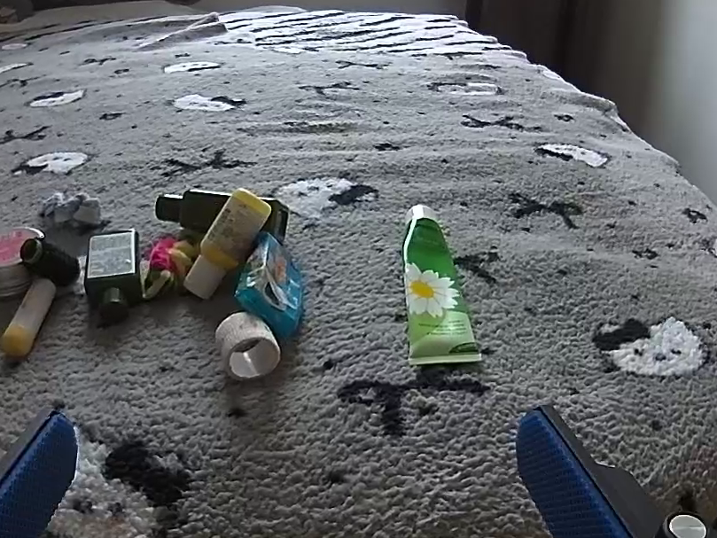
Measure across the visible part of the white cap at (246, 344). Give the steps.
Actual size ≈ 4.2 cm
Edges: (236, 312), (258, 378)
Apparent size = √((258 − 236)² + (378 − 312)²) = 70 px
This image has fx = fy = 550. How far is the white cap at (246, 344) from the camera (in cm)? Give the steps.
Distance = focal length × actual size ÷ apparent size = 550 × 4.2 ÷ 70 = 33.0 cm
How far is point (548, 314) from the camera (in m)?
0.366
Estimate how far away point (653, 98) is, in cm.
138.2
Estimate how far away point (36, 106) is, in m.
0.746
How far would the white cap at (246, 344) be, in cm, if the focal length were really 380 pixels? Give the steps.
Distance = focal length × actual size ÷ apparent size = 380 × 4.2 ÷ 70 = 22.8 cm
